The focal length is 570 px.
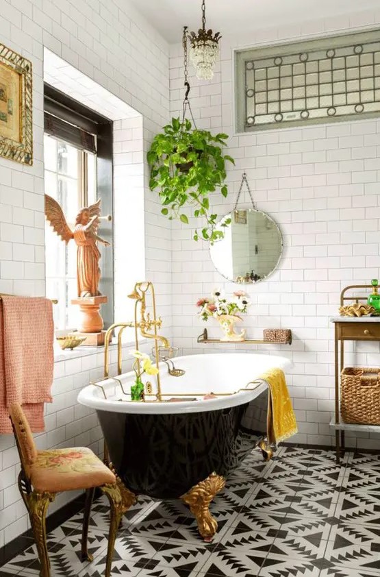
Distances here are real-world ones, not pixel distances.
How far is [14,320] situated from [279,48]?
347 cm

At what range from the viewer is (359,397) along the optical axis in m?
4.27

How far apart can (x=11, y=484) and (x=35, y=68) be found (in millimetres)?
2258

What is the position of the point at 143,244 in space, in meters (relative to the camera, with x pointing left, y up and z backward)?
(0.38, 0.35, -4.61)

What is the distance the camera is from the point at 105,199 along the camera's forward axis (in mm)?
4676

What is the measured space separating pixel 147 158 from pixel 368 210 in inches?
72.9

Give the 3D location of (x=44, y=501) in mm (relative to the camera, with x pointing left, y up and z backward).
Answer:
(612, -897, -2398)

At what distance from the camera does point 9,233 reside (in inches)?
117

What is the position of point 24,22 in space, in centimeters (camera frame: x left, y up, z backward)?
(90, 145, -309)

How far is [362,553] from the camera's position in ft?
9.39

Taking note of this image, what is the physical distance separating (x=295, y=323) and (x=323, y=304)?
0.28m

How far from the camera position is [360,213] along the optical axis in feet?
15.3

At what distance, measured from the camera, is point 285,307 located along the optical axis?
4.86 metres

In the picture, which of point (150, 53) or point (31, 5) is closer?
point (31, 5)

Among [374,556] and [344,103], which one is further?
[344,103]

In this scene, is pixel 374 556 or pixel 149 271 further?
pixel 149 271

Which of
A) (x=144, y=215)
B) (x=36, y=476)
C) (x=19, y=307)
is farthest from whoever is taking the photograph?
(x=144, y=215)

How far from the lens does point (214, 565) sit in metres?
2.76

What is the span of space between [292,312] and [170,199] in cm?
140

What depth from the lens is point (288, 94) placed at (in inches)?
194

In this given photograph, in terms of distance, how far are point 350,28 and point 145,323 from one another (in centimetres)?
300

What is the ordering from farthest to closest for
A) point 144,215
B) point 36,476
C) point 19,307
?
point 144,215
point 19,307
point 36,476

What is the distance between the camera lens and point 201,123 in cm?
511
